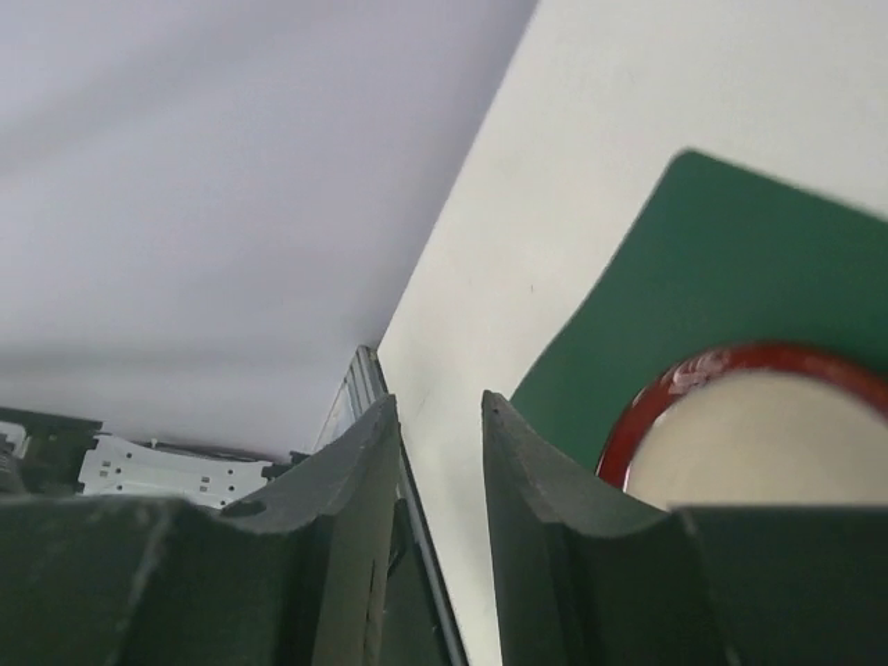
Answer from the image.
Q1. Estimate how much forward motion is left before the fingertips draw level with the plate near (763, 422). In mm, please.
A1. 61

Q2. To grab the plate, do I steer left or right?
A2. right

